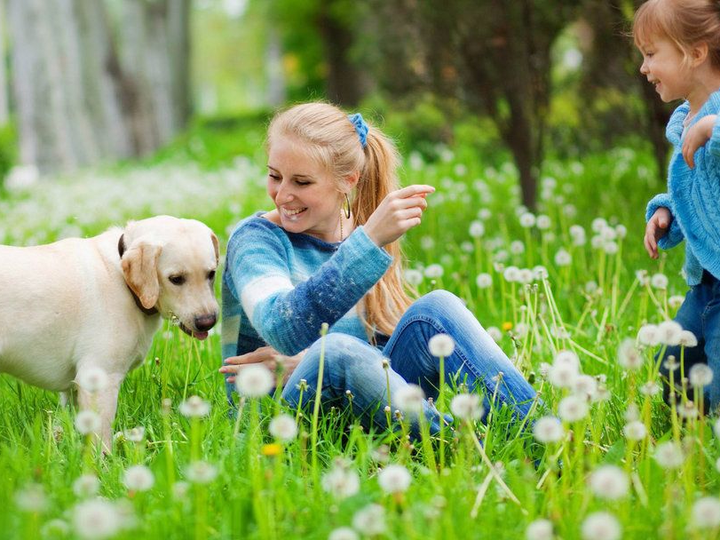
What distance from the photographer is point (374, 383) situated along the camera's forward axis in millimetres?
3162

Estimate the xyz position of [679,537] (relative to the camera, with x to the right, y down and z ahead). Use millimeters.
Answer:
(789, 661, 2245)

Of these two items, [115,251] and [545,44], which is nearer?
[115,251]

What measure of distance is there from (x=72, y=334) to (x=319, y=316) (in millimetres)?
976

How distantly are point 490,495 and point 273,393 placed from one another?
1.28m

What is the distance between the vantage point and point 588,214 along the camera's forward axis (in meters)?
6.89

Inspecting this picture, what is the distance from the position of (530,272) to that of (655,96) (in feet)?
10.6

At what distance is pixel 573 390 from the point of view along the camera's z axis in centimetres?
247

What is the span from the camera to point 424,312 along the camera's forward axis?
3368mm

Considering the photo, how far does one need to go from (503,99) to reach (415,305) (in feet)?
17.2

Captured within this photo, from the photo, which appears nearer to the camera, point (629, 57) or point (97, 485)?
point (97, 485)

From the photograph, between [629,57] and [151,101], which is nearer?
[629,57]

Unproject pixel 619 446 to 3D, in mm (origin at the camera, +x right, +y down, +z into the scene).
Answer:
(822, 559, 2879)

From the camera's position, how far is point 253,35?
152 feet

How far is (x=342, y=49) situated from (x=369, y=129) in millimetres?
22267

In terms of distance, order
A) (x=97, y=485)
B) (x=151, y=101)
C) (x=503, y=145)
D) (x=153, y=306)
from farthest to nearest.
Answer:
(x=151, y=101)
(x=503, y=145)
(x=153, y=306)
(x=97, y=485)

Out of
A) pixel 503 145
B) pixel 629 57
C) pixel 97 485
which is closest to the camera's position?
pixel 97 485

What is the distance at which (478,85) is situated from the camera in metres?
7.81

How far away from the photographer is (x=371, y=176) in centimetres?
371

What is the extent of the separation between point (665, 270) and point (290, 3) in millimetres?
21894

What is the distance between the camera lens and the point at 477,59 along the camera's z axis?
7.75 meters

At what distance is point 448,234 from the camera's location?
22.1 feet

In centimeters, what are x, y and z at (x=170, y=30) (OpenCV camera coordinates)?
(-573, -725, 2726)
